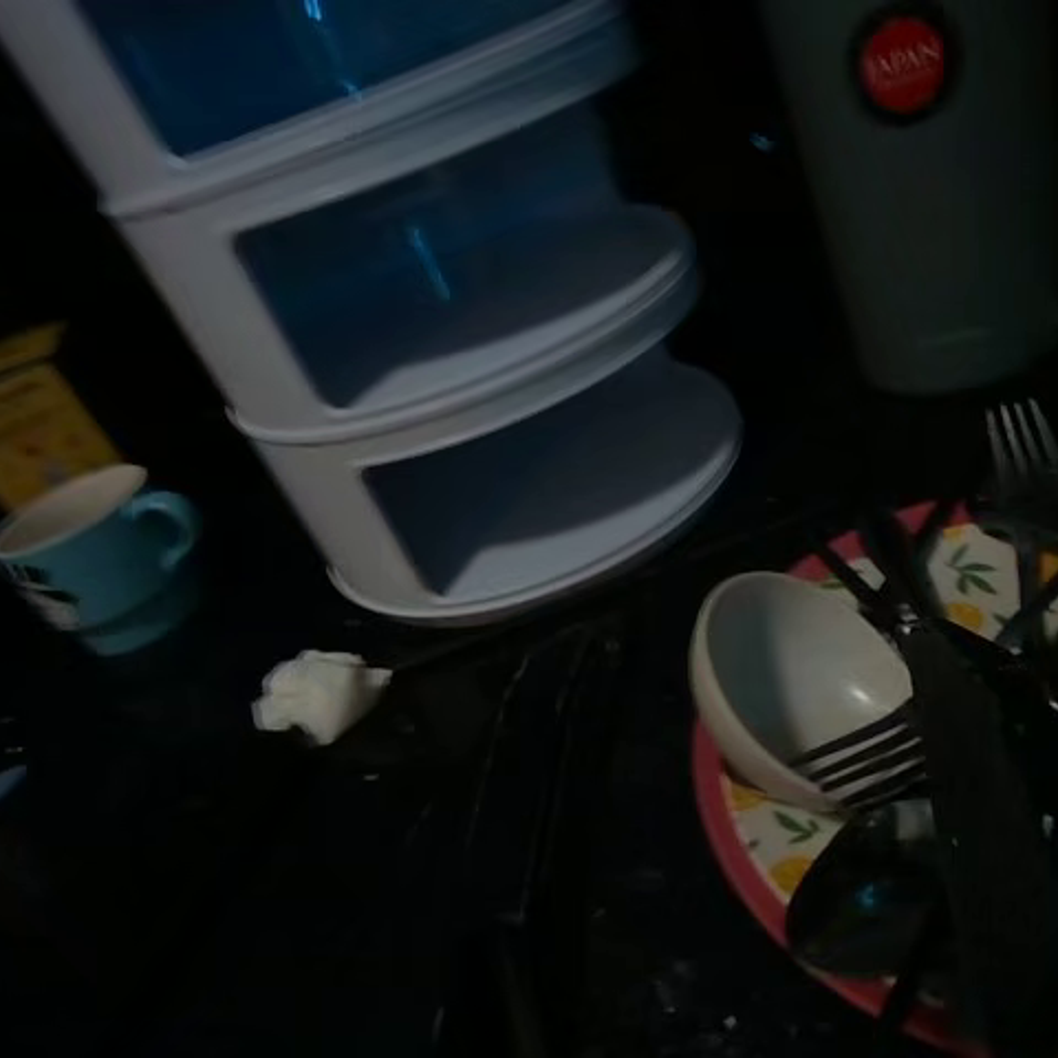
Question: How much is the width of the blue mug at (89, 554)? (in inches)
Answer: 4.0 inches

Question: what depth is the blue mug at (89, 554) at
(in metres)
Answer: 0.450 metres

